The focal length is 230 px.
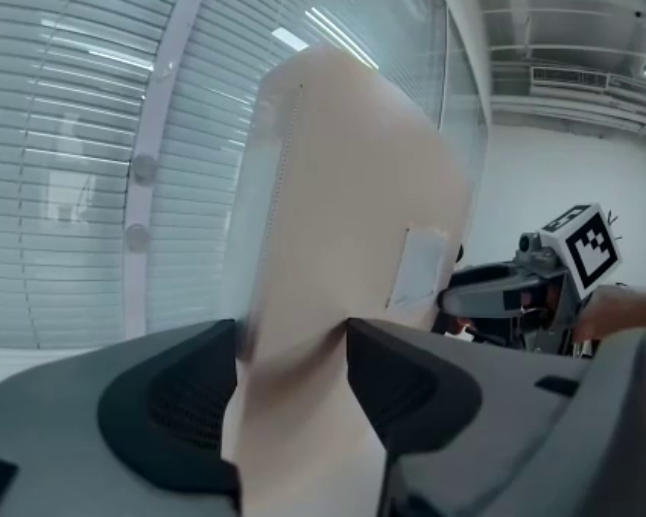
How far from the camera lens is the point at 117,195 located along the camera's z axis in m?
0.233

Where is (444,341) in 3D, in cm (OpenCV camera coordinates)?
(4.0, 2.8, 7.4)

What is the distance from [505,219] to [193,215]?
3325 millimetres

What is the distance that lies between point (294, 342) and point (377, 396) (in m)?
0.040

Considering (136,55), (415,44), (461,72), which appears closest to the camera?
(136,55)

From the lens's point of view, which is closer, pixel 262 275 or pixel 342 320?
pixel 262 275

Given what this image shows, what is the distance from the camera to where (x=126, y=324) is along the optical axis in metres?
0.283

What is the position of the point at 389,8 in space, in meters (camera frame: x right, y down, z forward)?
(0.249, -0.770, 0.460)

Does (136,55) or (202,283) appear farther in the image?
(202,283)

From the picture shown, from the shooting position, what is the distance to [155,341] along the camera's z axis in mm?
65

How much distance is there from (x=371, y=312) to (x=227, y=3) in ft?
1.531

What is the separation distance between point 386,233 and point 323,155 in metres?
0.053

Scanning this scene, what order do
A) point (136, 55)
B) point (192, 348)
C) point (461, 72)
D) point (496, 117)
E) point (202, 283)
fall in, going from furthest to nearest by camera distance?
point (496, 117), point (461, 72), point (202, 283), point (136, 55), point (192, 348)

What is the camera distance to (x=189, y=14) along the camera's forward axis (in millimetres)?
166

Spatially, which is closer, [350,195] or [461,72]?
[350,195]

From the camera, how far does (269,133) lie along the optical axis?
2.96 inches

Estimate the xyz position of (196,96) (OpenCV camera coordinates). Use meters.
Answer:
(-0.187, -0.237, 0.255)

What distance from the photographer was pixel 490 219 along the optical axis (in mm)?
2616

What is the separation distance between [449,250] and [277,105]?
160 mm

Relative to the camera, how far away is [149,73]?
190 millimetres

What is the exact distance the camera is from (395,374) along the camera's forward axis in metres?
0.077

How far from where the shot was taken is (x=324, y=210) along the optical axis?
88 mm

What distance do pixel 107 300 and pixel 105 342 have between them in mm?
83
